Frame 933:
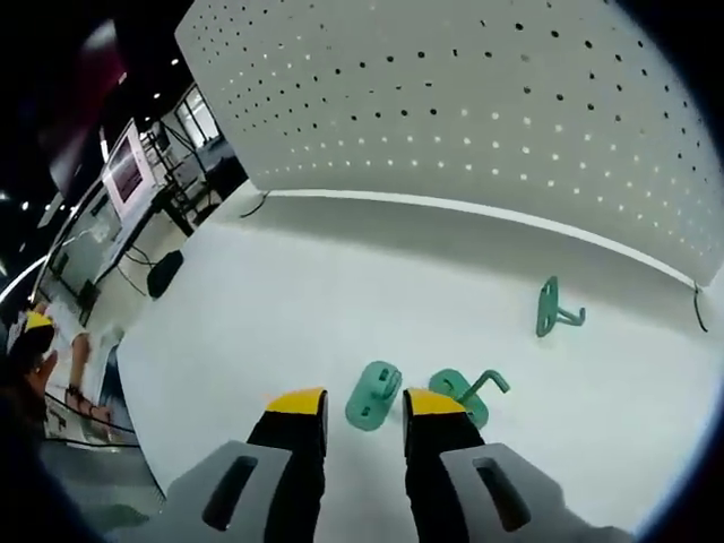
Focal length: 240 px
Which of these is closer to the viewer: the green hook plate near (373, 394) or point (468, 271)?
The green hook plate near (373, 394).
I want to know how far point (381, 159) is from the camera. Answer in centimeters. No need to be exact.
22 cm.
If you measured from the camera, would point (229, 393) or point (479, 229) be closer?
Point (229, 393).
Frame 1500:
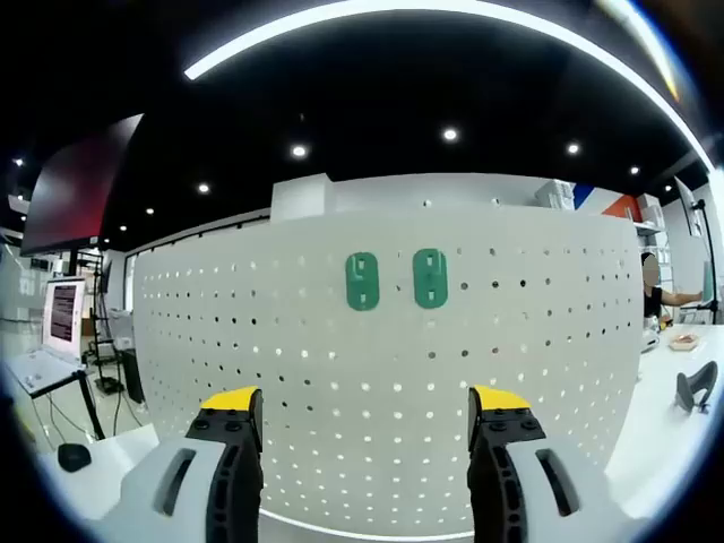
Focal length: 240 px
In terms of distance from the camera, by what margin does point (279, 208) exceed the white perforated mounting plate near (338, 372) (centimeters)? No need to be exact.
247 cm.
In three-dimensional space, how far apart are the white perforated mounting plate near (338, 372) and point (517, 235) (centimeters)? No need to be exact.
18 cm.
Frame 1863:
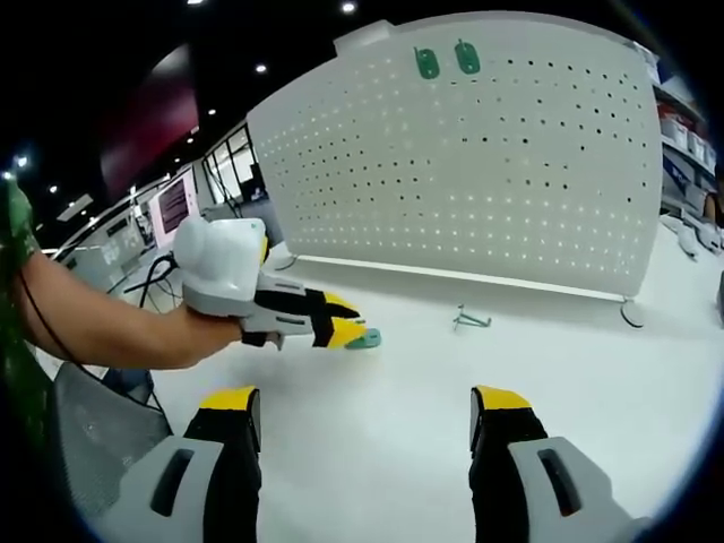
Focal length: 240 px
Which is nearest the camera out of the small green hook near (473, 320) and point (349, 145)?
The small green hook near (473, 320).
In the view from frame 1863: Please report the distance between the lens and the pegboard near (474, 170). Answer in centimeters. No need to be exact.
25 cm.
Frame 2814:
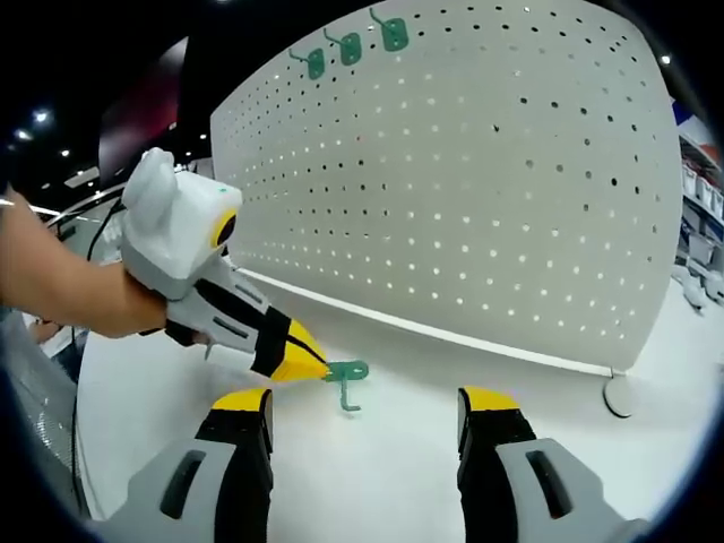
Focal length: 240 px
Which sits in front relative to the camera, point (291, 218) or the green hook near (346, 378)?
The green hook near (346, 378).
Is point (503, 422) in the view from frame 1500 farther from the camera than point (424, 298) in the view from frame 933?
No.
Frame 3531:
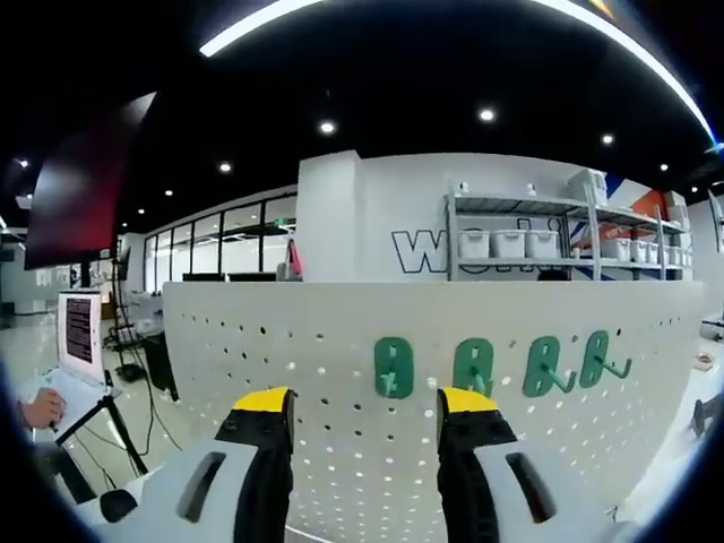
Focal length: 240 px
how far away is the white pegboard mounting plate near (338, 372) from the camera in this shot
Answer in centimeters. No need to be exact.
16 cm.
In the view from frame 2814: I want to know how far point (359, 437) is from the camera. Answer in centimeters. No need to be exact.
15 cm.
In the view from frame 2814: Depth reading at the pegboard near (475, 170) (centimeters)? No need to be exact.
16 cm.
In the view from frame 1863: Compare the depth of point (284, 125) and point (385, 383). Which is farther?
Point (284, 125).
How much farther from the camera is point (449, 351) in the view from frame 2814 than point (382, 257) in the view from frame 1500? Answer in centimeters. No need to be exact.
4 cm.
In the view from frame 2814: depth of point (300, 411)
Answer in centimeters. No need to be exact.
17 cm.
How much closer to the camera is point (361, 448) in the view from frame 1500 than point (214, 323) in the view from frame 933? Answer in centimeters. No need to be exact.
5 cm.
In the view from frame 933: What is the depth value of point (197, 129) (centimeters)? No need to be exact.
375 cm.
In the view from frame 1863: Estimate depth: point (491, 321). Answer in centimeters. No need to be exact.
26 cm.
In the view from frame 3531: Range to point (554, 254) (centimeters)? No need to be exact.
163 cm.
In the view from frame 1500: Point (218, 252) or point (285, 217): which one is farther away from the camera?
Point (285, 217).
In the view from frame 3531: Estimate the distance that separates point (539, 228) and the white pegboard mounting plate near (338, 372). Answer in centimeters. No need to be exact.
289 cm.
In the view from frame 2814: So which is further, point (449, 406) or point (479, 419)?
Point (449, 406).
